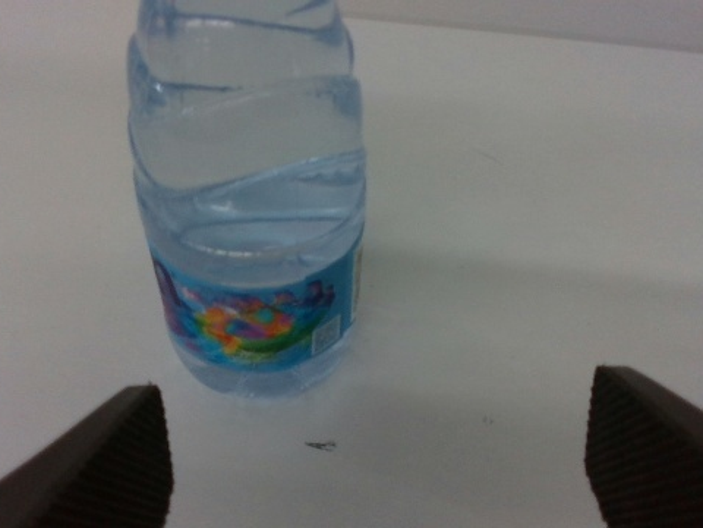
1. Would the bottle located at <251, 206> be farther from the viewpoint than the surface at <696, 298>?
no
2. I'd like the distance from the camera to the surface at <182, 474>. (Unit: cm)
approximately 20.1 centimetres
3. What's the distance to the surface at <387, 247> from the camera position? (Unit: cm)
approximately 28.0 centimetres
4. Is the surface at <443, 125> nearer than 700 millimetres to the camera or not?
yes
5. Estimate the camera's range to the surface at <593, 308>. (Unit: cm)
approximately 26.2 centimetres
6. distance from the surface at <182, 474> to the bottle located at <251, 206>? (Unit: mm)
approximately 89 millimetres
